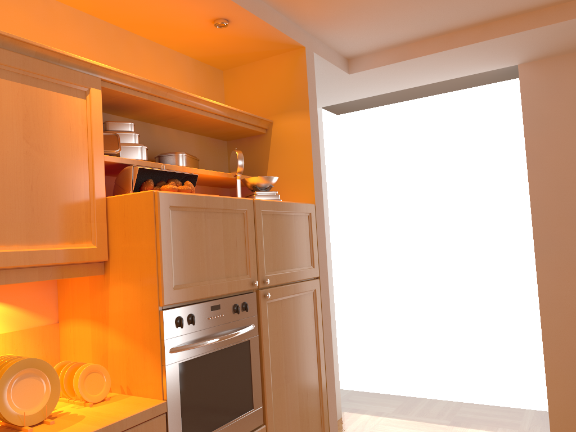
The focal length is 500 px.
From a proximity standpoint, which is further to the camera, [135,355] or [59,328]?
[59,328]

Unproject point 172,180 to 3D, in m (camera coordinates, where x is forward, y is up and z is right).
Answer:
(2.12, 0.15, -0.49)

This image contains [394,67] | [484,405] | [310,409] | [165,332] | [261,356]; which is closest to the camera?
[165,332]

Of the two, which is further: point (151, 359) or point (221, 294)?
point (221, 294)

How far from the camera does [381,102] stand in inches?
177

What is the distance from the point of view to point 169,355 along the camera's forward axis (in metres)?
1.78

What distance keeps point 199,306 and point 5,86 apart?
1.01m

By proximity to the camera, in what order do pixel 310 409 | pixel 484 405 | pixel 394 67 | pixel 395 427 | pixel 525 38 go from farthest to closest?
pixel 484 405, pixel 395 427, pixel 394 67, pixel 525 38, pixel 310 409

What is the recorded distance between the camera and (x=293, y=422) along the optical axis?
96.4 inches

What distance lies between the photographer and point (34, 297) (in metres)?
1.99

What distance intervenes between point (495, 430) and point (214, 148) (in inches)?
115

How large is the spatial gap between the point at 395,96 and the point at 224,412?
318 cm

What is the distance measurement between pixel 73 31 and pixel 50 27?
11 centimetres

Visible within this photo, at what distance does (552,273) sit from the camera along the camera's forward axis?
3.26m

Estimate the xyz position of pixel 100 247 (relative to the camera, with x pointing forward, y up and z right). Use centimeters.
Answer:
(188, -12, -70)

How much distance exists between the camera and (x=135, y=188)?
211 centimetres

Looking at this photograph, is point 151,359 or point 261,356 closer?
point 151,359

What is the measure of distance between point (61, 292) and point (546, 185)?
2.96 metres

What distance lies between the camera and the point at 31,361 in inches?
63.2

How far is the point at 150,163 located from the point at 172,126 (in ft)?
1.91

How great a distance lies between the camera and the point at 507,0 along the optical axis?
2.65 meters

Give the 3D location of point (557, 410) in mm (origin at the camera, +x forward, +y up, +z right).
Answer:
(3234, -1260, 1745)

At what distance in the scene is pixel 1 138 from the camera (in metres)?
1.60
